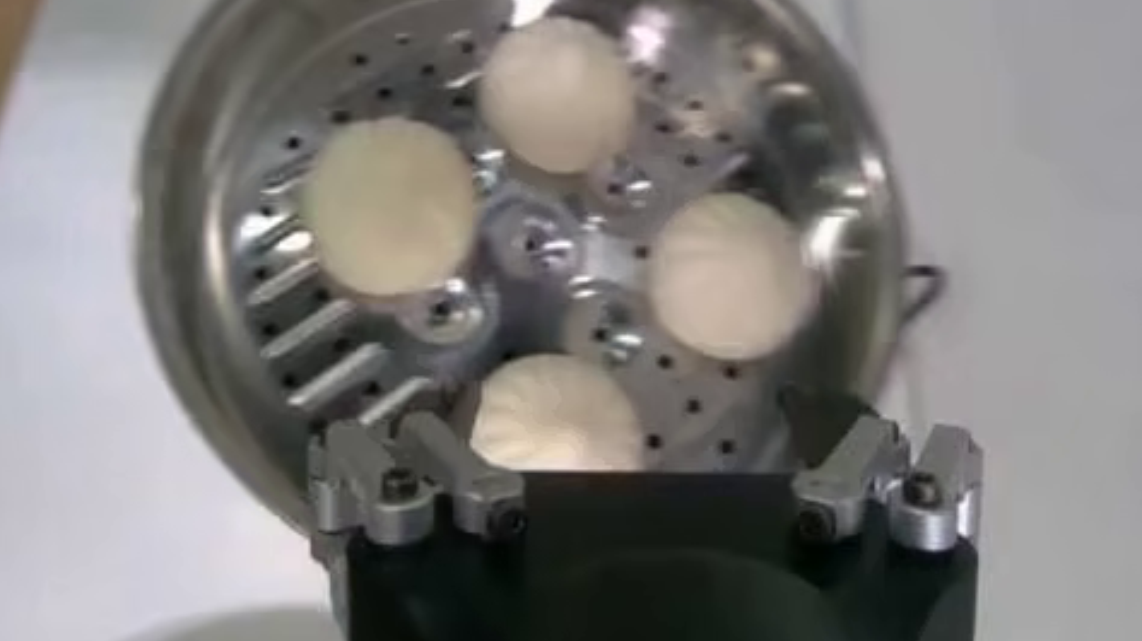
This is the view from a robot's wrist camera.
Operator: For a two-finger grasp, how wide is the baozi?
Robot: approx. 7.5 cm
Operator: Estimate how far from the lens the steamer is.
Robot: approx. 31.6 cm
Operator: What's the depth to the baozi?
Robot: approx. 36.3 cm
